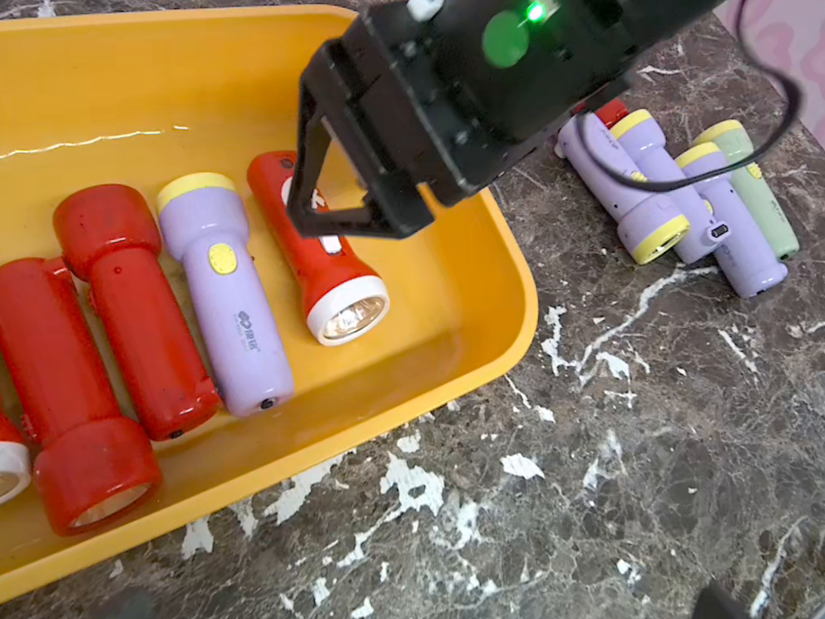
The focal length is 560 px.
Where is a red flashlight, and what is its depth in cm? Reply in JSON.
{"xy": [106, 226], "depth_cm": 27.4}
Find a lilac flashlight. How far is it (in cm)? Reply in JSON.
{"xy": [200, 212], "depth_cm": 29.4}
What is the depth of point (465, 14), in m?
0.18
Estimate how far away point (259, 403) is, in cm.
27.5
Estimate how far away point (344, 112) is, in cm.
19.4
